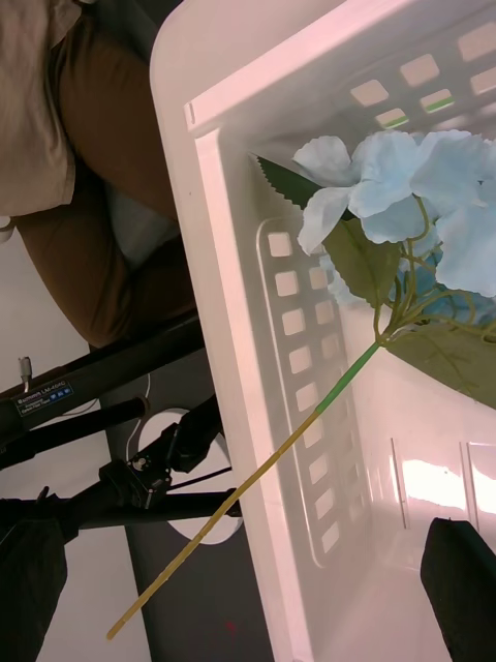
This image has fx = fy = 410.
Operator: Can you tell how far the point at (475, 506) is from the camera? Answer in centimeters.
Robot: The depth of the point at (475, 506) is 27.6 cm.
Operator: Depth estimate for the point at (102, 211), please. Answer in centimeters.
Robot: The distance between the camera and the point at (102, 211) comes out to 83.3 cm.
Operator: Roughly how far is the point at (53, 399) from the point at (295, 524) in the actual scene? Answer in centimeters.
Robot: Measured point to point, the point at (53, 399) and the point at (295, 524) are 30.9 cm apart.
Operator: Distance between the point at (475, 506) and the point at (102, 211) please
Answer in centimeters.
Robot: The point at (475, 506) and the point at (102, 211) sit about 80.6 cm from each other.
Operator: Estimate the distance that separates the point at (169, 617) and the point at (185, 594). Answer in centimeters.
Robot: The point at (185, 594) lies at a distance from the point at (169, 617) of about 24.2 cm.
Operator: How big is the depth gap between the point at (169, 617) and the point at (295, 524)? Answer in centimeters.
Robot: The difference in camera distance, the point at (169, 617) minus the point at (295, 524), is 170.2 cm.
